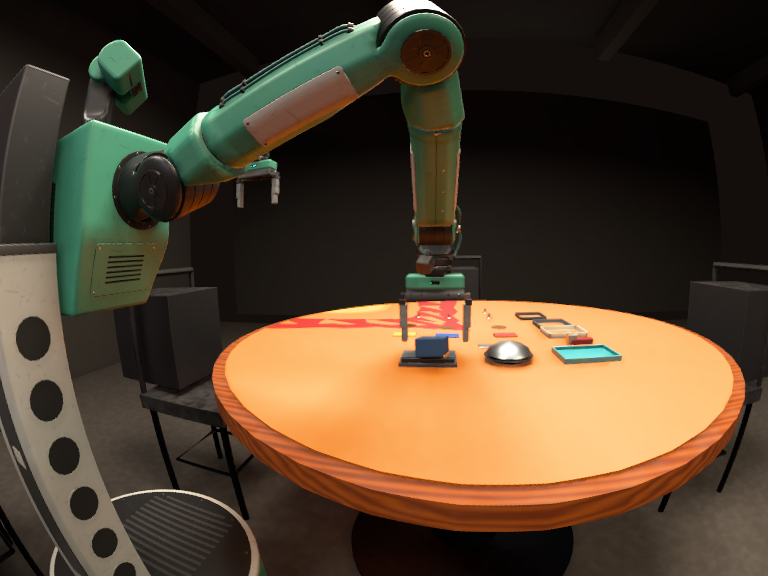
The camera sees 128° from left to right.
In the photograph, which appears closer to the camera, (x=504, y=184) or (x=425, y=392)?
(x=425, y=392)

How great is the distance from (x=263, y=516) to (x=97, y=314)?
2.701m

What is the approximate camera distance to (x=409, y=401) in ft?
1.555

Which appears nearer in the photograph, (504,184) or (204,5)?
(204,5)

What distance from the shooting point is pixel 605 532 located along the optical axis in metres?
0.794

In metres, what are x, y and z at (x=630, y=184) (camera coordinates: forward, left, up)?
(4.309, -3.918, 1.645)

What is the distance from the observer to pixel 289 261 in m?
5.337

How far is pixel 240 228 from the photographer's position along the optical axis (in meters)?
5.431

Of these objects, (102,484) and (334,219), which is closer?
(102,484)

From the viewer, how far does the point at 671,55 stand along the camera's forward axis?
2.398 metres

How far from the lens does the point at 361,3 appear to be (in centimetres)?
248.9

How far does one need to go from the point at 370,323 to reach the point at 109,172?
812 mm

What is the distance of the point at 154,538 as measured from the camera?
55.8cm

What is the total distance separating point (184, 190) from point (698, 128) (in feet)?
24.482

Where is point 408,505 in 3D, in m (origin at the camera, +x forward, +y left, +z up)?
(0.270, -0.022, -0.198)

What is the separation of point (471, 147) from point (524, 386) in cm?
488.3

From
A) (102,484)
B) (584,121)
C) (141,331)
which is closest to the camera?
(102,484)

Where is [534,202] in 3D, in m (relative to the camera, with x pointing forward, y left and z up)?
(4.631, -2.220, 1.261)

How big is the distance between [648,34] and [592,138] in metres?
2.215

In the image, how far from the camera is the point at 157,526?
60.3 centimetres

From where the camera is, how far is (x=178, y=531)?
60.6cm

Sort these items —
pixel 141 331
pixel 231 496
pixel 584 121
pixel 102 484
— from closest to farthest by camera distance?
pixel 102 484 < pixel 141 331 < pixel 231 496 < pixel 584 121

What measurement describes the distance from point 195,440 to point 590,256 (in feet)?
17.386
